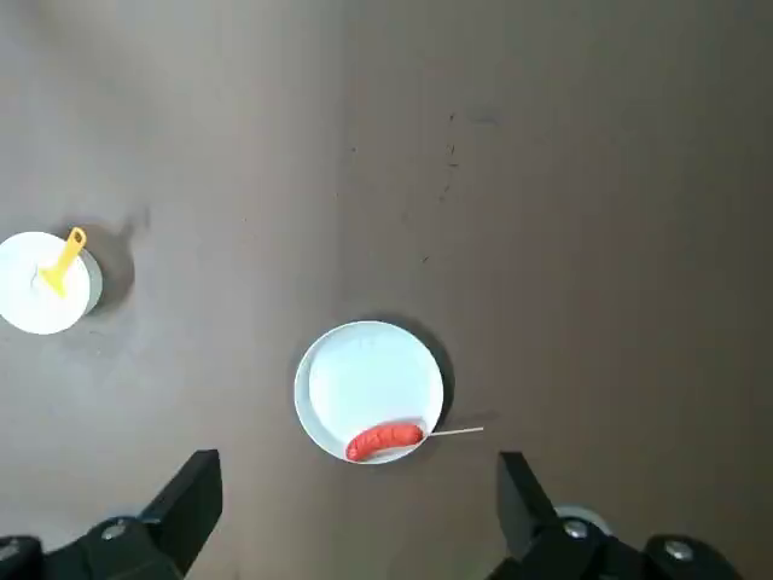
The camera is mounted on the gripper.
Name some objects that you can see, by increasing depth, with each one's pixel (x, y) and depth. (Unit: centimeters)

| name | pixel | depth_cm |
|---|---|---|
| yellow brush | [76, 239] | 51.7 |
| white bowl | [27, 302] | 56.0 |
| red sausage on stick | [366, 444] | 57.3 |
| white plate | [359, 376] | 58.6 |

